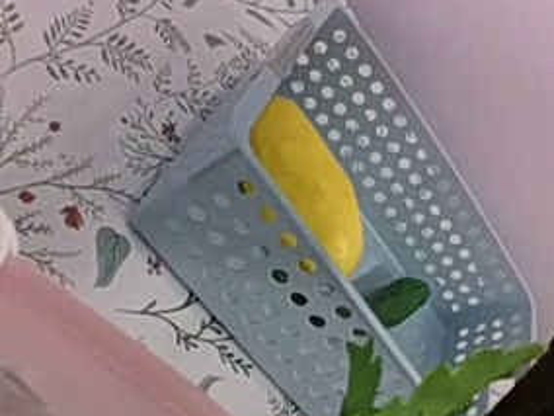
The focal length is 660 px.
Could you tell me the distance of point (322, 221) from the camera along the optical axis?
0.367 metres

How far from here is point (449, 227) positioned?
494 millimetres

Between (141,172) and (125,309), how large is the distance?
78 mm

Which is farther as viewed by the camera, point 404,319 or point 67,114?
point 404,319

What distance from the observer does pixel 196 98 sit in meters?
0.405

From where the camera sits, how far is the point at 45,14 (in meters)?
0.330

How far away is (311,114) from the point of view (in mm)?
472

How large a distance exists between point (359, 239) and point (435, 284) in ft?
0.520

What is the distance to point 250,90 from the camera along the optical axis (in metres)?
0.291

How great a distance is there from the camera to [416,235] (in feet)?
1.657

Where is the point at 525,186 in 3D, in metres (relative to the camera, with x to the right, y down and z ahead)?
(0.272, -0.028, 0.697)

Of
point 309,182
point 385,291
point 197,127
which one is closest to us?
point 309,182

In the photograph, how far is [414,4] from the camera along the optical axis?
71.8 centimetres

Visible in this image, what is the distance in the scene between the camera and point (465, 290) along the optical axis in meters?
0.518

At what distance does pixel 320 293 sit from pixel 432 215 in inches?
8.56

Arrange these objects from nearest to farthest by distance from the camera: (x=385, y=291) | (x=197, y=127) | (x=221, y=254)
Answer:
(x=221, y=254), (x=197, y=127), (x=385, y=291)

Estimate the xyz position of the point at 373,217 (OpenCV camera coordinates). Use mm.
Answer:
(74, 7, 506)

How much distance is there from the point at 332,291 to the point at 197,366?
0.252 ft

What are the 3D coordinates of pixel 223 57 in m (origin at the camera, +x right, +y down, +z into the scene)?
(-0.037, -0.103, 0.449)

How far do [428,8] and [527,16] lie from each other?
0.366ft

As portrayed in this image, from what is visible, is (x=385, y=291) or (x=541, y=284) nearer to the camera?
(x=385, y=291)

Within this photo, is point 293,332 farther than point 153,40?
No

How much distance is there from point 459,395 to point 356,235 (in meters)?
0.238
